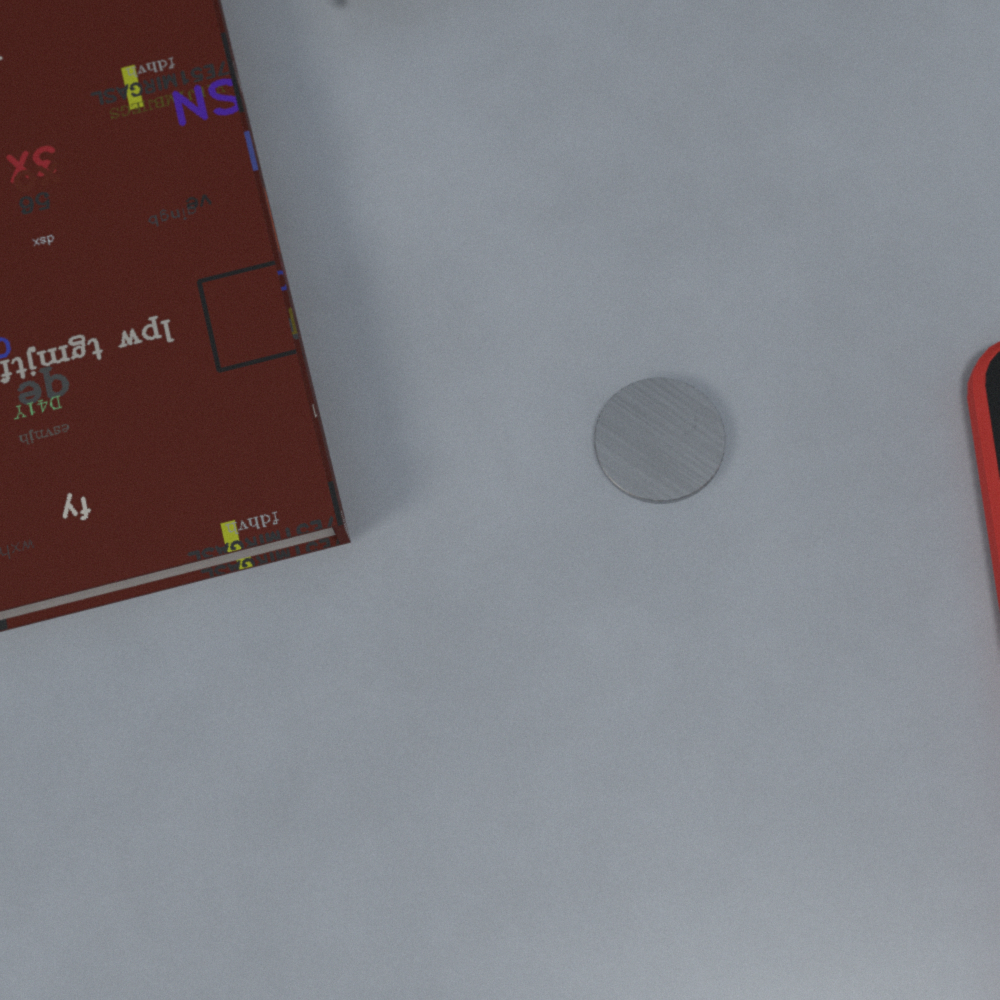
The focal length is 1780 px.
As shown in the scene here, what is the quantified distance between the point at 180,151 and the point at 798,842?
17.8 centimetres

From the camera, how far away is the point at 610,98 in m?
0.37

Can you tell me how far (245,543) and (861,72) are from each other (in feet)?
0.52

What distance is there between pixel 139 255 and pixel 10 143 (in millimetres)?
37

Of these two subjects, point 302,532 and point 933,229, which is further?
point 933,229

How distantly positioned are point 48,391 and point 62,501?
0.073 ft

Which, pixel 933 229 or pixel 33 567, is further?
pixel 933 229

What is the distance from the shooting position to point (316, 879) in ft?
1.06

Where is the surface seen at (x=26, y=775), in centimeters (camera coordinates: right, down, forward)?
(-8.8, 5.1, 33.0)

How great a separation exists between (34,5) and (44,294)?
64mm

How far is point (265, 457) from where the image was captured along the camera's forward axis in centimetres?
33.3

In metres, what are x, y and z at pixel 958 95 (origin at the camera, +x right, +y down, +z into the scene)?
(0.094, -0.083, 0.365)

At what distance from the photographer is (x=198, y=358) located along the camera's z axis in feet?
1.11

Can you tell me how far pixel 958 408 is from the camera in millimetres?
345

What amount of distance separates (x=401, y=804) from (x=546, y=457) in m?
0.07

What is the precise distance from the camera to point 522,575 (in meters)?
0.34

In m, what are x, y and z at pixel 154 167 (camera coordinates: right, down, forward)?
(-0.068, -0.065, 0.351)

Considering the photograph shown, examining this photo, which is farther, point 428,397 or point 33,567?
point 428,397

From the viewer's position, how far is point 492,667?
33.3 centimetres

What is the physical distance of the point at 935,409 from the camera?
0.34 meters

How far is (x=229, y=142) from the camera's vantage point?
352 millimetres
